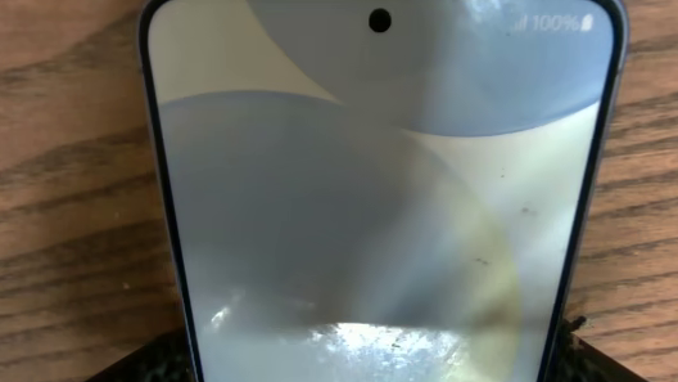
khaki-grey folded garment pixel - no khaki-grey folded garment visible
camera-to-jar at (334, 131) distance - not in view
the surface at (519, 311) range from camera - 8.0 cm
the surface at (216, 241) depth from viewpoint - 7.5 cm
phone in frame - yes
